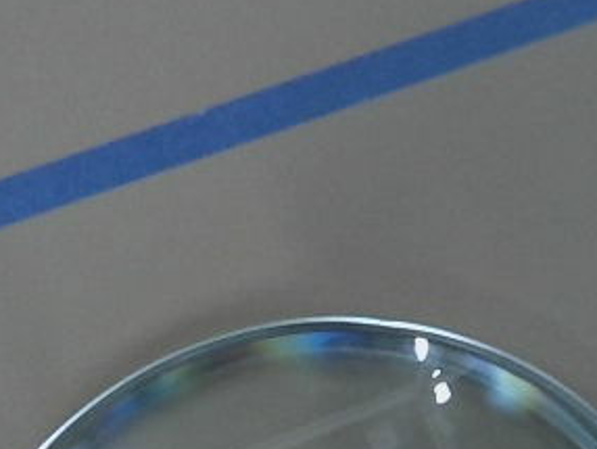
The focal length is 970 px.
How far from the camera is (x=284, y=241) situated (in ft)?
0.716

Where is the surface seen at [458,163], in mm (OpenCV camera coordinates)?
(36, -14, 221)

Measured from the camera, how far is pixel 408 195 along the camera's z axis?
0.220m

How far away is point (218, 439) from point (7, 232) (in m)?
0.065

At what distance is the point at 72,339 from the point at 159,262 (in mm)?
26

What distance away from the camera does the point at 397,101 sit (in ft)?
0.728

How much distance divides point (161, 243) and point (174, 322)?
18 mm

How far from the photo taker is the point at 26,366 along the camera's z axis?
213 millimetres

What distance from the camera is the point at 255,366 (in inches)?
8.46

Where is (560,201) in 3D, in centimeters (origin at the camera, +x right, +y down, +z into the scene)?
(6.0, -0.5, 22.1)

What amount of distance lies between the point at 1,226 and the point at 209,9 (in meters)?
0.067

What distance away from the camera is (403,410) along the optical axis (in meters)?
0.215

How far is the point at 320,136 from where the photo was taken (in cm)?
22.1

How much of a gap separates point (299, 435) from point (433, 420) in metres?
0.030

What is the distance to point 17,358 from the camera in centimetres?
21.4

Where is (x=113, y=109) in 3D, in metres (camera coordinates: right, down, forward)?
(-0.041, -0.025, 0.219)

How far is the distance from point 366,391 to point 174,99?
0.078 meters

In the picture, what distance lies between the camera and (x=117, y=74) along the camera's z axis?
8.67 inches
